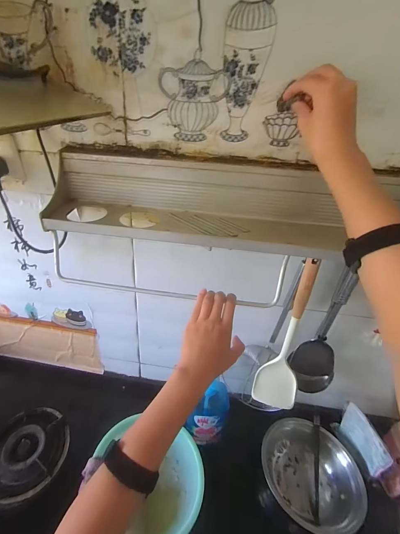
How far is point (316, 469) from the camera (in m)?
0.69
